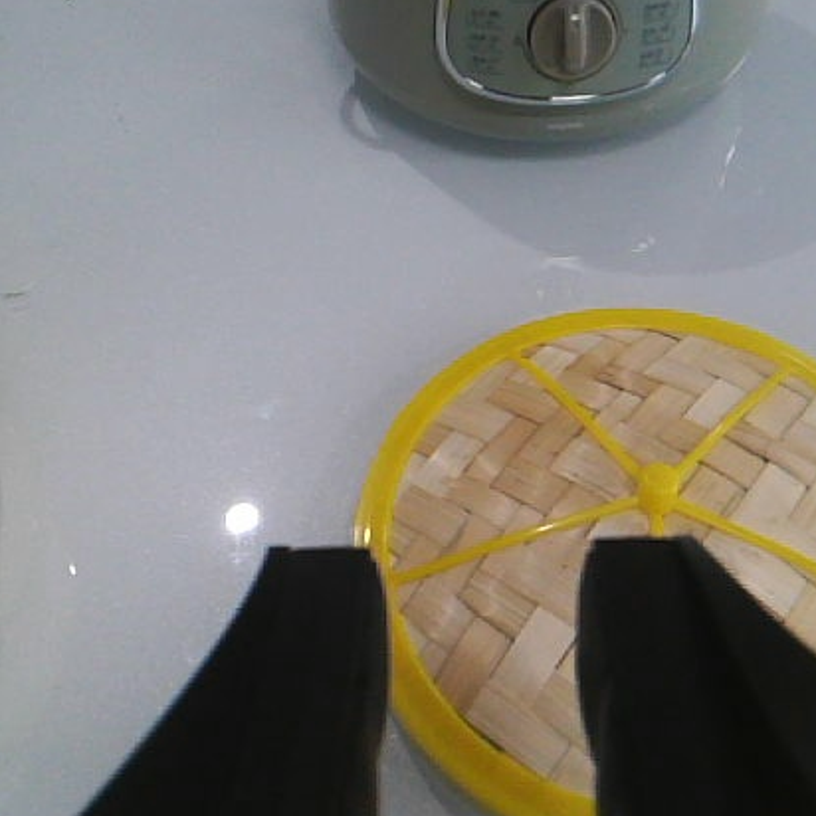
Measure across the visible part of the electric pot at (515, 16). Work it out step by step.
Actual size: about 21.9 cm
Edge pixels: (333, 18), (757, 18)
Size in the image = 757 - 333 = 424 px
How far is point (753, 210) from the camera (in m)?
0.496
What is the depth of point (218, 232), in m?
0.492
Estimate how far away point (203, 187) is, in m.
0.514
